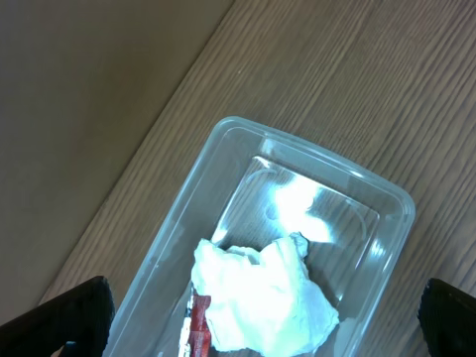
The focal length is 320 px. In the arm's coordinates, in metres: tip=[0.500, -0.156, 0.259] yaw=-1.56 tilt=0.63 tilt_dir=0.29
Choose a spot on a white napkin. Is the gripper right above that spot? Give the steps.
White napkin: pixel (271, 312)
Going straight down, the gripper lands at: (313, 251)
Offset right in the picture ≈ -0.040 m
Offset up in the picture ≈ -0.058 m
Picture right, in the arm's axes = (cos(yaw), sin(yaw)) = (cos(-1.56), sin(-1.56)) = (0.011, -1.000)
Picture up, in the arm's axes = (-sin(yaw), cos(yaw)) = (1.000, 0.011)
Move = offset right × picture right + offset up × picture up = -0.040 × (0.011, -1.000) + (-0.058) × (1.000, 0.011) = (-0.058, 0.039) m
Goal = tip + move = (0.500, -0.156) + (-0.058, 0.039) = (0.442, -0.117) m
Length of the move = √((-0.058)² + 0.039²) = 0.070 m
Lined up (within 0.02 m)? 0.070 ≥ 0.02, so no
